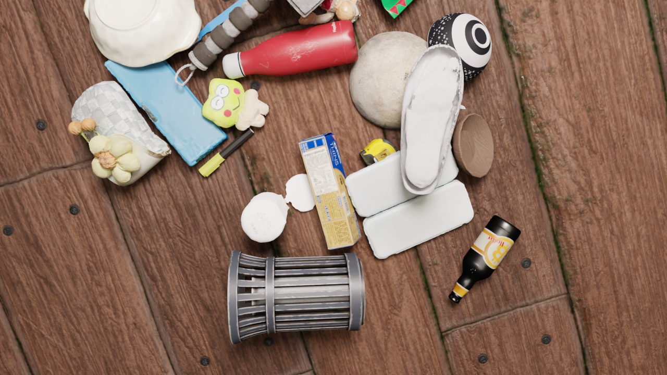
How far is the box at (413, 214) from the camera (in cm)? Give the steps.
Edges: (355, 210), (457, 168)
Actual size parallel to the image plane ≈ 20.5 cm
Apparent size = sqrt((457 - 355)^2 + (210 - 168)^2) = 110 px
Focal length ≈ 480 px
Distance from the camera = focal length * actual size / apparent size = 480 * 20.5 / 110 = 89.5 cm
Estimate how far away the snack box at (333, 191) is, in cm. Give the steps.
Edges: (315, 136), (345, 247)
Actual size parallel to the image plane ≈ 21.1 cm
Apparent size = sqrt((345 - 315)^2 + (247 - 136)^2) = 115 px
Distance from the camera = focal length * actual size / apparent size = 480 * 21.1 / 115 = 88.1 cm
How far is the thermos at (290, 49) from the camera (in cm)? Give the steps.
Edges: (222, 66), (356, 39)
Actual size parallel to the image plane ≈ 24.0 cm
Apparent size = sqrt((356 - 222)^2 + (66 - 39)^2) = 137 px
Distance from the camera = focal length * actual size / apparent size = 480 * 24.0 / 137 = 84.1 cm
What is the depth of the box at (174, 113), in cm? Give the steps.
Edges: (108, 60), (194, 164)
Actual size parallel to the image plane ≈ 24.7 cm
Apparent size = sqrt((194 - 108)^2 + (164 - 60)^2) = 135 px
Distance from the camera = focal length * actual size / apparent size = 480 * 24.7 / 135 = 87.8 cm
